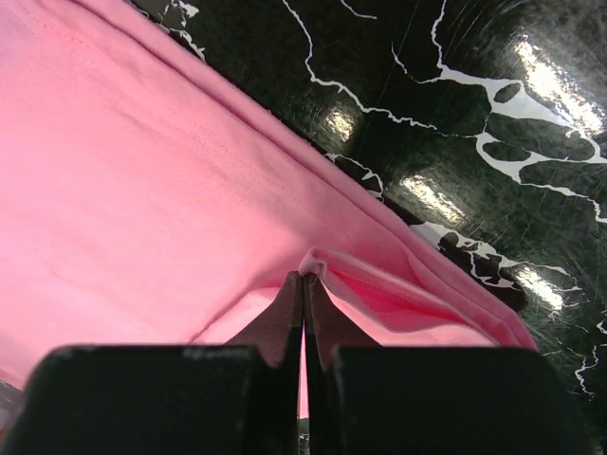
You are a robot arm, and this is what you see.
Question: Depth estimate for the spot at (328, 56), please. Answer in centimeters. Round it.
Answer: Approximately 12cm.

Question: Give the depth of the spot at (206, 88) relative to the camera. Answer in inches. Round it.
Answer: Approximately 5in.

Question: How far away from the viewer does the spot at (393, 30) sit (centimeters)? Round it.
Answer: Approximately 11cm.

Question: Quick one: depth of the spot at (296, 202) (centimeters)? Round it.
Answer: Approximately 16cm.

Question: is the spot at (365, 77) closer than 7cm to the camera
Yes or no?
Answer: No.

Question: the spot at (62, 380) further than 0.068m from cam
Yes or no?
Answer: No.

